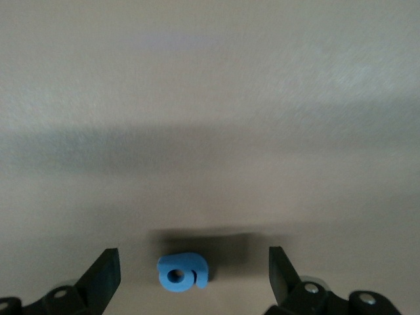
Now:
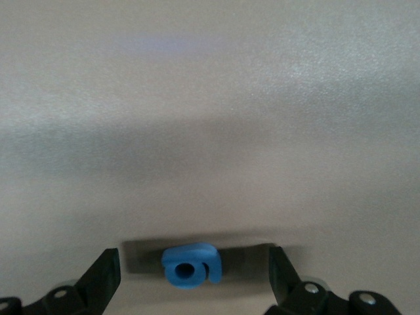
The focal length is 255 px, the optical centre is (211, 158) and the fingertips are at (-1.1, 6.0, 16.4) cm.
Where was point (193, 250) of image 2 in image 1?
[184, 258]
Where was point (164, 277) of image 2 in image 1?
[158, 281]
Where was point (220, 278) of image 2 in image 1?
[206, 283]
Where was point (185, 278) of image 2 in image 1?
[176, 282]
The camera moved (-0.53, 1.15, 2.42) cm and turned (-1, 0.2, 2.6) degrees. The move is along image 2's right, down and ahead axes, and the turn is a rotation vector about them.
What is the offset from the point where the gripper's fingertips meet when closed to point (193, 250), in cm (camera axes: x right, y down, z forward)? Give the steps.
In image 1: (184, 258)
Lens distortion: small
With the camera's turn undone = (184, 258) rotated by (1, -0.2, -2.6) degrees = (188, 254)
Disparity in x = 188 - 193 = -5 px, too small to triangulate
Depth ≈ 14.3 cm
Right of the camera = (x - centre x) · depth / focal length = (193 - 211) · 14.3 / 255 = -1.0 cm
Down from the camera = (y - centre y) · depth / focal length = (250 - 158) · 14.3 / 255 = 5.2 cm
From the fingertips = (right, down, depth) - fingertips = (-1.0, 5.2, 14.3) - (-1.1, 6.0, 16.4) = (0.1, -0.8, -2.1) cm
Is that point where the fingertips would close? maybe
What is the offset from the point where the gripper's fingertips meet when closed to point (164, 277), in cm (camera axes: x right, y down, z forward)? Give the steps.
In image 1: (158, 281)
Lens distortion: small
With the camera's turn undone = (158, 281) rotated by (1, -0.2, -2.6) degrees = (163, 278)
Disparity in x = 163 - 164 = -1 px, too small to triangulate
Depth ≈ 15.4 cm
Right of the camera = (x - centre x) · depth / focal length = (164 - 211) · 15.4 / 255 = -2.8 cm
Down from the camera = (y - centre y) · depth / focal length = (277 - 158) · 15.4 / 255 = 7.2 cm
From the fingertips = (right, down, depth) - fingertips = (-2.8, 7.2, 15.4) - (-1.1, 6.0, 16.4) = (-1.7, 1.2, -1.0) cm
Is that point where the fingertips would close? maybe
